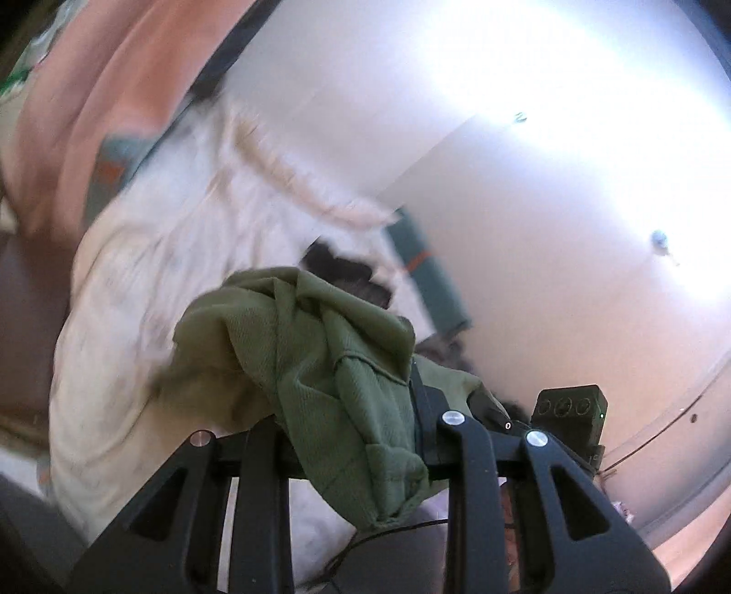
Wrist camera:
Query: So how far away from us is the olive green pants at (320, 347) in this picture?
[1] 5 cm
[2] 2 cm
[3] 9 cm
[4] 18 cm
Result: 3
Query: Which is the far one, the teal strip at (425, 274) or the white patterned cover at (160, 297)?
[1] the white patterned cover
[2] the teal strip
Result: 2
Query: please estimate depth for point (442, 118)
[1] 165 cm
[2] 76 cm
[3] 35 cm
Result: 1
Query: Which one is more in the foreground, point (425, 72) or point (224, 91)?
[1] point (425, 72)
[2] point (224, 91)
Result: 2
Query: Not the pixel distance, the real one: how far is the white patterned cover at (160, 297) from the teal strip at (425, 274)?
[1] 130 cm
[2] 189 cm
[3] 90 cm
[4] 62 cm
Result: 1
